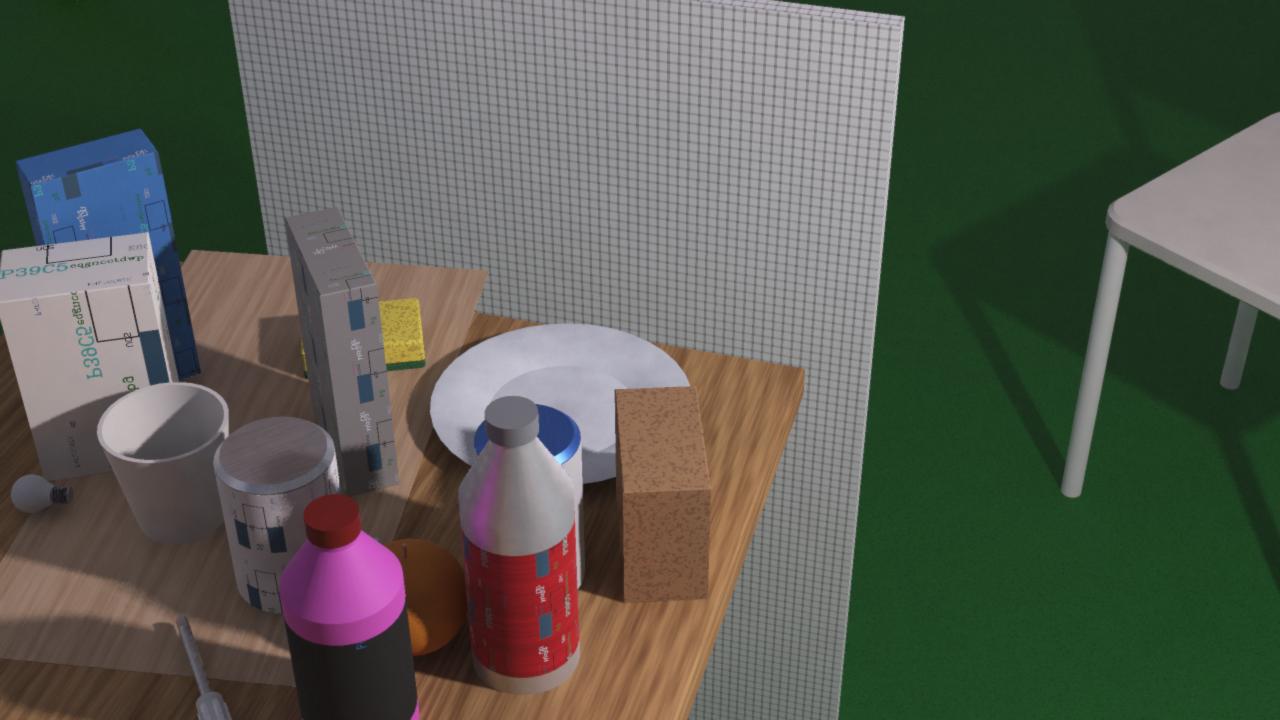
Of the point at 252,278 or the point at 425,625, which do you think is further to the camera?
the point at 252,278

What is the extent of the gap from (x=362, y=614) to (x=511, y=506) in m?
0.101

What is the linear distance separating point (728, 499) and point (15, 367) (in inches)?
19.22

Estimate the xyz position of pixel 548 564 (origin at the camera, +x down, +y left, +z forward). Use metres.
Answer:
(0.118, 0.053, 1.003)

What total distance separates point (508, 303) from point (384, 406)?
59.8 cm

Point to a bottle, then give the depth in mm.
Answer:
(519, 556), 992 mm

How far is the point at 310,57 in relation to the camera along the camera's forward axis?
1.657 metres

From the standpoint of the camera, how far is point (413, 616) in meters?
1.045

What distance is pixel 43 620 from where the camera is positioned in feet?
3.649

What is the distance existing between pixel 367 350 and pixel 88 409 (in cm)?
21.0

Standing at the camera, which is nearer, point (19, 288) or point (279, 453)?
point (279, 453)

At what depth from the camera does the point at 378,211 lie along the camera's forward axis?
1742 millimetres

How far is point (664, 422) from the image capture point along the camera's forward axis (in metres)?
1.121

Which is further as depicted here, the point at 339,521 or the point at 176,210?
the point at 176,210

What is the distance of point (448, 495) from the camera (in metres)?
1.208

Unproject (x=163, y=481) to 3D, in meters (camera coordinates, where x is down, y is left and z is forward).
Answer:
(0.078, 0.308, 1.123)

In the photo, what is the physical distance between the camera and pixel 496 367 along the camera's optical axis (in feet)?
4.297

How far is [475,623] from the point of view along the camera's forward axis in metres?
1.044

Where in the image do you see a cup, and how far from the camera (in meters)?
(164, 432), 1.190 meters
